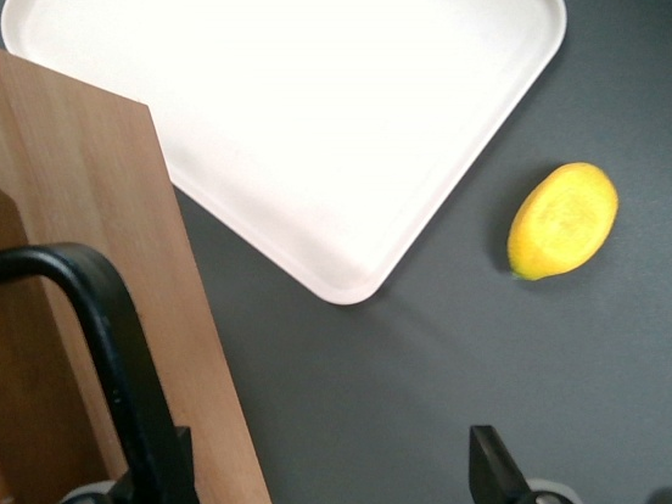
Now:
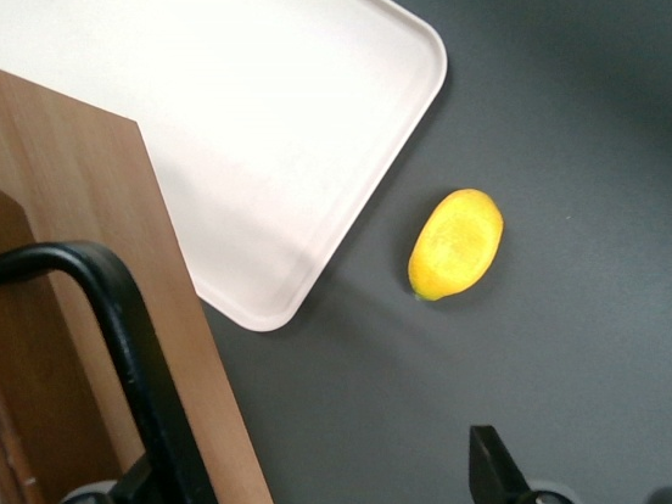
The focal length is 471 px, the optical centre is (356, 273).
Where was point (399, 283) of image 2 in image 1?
[492, 261]
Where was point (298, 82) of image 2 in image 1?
[397, 39]
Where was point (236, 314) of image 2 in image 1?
[315, 286]
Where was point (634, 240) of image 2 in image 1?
out of view
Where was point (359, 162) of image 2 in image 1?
[458, 129]
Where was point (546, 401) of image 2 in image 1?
[640, 393]
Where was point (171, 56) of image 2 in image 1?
[259, 8]
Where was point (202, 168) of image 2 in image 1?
[287, 130]
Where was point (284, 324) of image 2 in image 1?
[363, 299]
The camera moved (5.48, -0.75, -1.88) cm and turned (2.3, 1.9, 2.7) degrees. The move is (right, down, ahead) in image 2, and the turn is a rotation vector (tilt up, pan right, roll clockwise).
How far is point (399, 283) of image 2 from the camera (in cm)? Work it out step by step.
Match in image 1: (492, 261)
Lens distortion: small
Without the rotation = (492, 261) rotated by (-2.3, -1.9, -2.7) degrees = (475, 274)
Parallax in x = 475 − 399 = 76 px
Pixels from centre = 475 − 356 = 119 px
Depth = (focal length × move right − pixels from centre × move ahead) ÷ parallax = (471 × 5.48 − 119 × (-1.88)) ÷ 76 = (2581.08 − (-223.72)) ÷ 76 = 2804.8 ÷ 76 = 36.9 cm
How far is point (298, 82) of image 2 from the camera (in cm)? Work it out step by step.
Match in image 1: (397, 39)
Lens distortion: small
Without the rotation = (397, 39) rotated by (-2.3, -1.9, -2.7) degrees = (370, 61)
Parallax in x = 370 − 298 = 72 px
Pixels from centre = 370 − 356 = 14 px
Depth = (focal length × move right − pixels from centre × move ahead) ÷ parallax = (471 × 5.48 − 14 × (-1.88)) ÷ 72 = (2581.08 − (-26.32)) ÷ 72 = 2607.4 ÷ 72 = 36.2 cm
